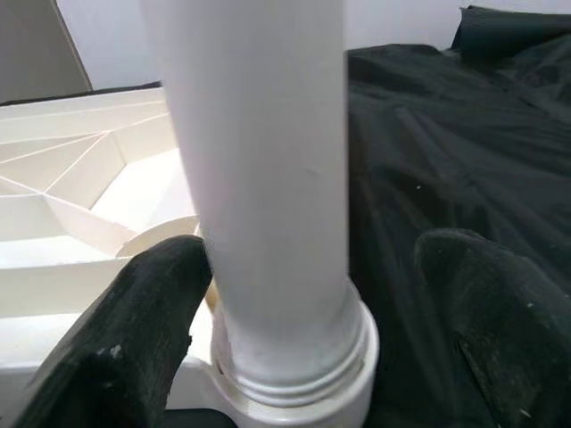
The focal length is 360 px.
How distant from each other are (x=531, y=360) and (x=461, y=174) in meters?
0.225

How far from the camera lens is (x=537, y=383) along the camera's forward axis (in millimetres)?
59

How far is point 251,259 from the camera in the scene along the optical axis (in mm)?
79

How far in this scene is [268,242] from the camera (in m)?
0.076

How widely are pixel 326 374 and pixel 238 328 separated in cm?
2.6

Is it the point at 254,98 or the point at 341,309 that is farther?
the point at 341,309

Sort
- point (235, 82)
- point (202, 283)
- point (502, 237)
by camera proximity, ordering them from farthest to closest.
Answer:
point (502, 237), point (202, 283), point (235, 82)

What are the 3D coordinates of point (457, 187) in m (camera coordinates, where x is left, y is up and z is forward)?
(-0.119, 0.015, 0.248)

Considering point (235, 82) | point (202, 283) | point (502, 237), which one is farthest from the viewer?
point (502, 237)

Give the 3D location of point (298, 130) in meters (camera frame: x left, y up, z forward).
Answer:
(-0.002, 0.015, 0.067)

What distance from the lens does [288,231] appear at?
0.075 metres

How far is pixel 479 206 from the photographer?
0.747ft

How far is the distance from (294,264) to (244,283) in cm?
1.3

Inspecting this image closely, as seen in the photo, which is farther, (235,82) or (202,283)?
(202,283)

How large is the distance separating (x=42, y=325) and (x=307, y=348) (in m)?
0.147

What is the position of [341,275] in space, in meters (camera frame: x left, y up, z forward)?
(-0.014, -0.017, 0.091)

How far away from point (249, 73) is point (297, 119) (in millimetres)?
12

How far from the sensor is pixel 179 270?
7.7 cm

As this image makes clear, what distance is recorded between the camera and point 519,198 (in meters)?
0.230

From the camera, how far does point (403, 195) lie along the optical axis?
0.803ft

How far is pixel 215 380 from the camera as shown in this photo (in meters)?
0.103

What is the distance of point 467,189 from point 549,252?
0.070m
